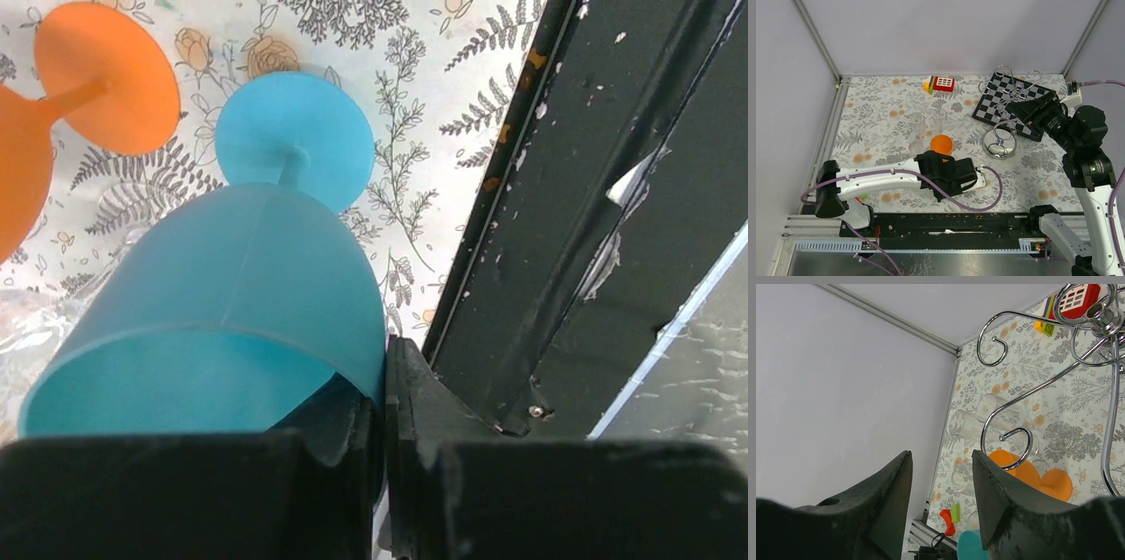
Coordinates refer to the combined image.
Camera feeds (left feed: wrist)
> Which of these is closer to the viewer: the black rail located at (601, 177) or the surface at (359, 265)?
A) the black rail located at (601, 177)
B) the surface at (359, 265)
B) the surface at (359, 265)
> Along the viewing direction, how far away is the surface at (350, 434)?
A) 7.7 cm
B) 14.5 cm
A) 7.7 cm
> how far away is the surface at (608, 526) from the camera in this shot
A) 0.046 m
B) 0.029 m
B) 0.029 m
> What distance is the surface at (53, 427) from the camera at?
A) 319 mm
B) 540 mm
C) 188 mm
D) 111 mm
D) 111 mm
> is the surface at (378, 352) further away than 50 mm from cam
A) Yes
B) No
A) Yes
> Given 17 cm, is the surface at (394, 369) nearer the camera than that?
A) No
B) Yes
B) Yes
